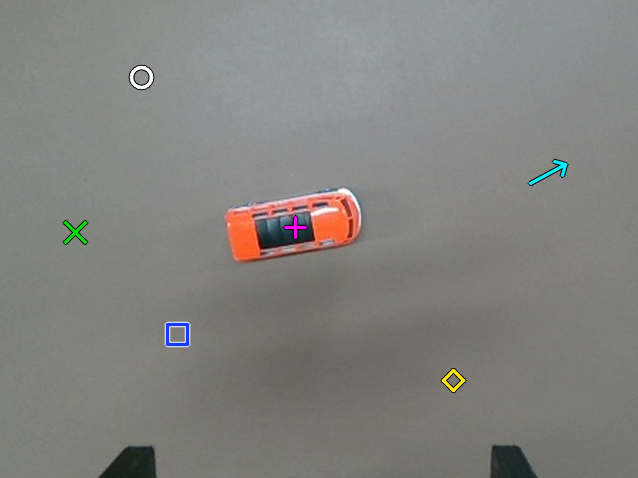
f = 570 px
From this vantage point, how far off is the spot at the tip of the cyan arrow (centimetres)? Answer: 54.1 centimeters
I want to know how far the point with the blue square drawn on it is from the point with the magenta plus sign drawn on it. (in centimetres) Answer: 18.3 centimeters
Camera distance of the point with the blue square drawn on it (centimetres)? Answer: 58.8 centimeters
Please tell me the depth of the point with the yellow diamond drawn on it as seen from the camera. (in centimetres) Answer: 58.2 centimeters
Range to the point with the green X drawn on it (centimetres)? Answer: 57.6 centimeters
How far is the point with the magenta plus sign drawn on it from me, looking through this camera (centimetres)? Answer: 50.6 centimeters
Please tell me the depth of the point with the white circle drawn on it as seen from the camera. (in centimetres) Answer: 54.8 centimeters
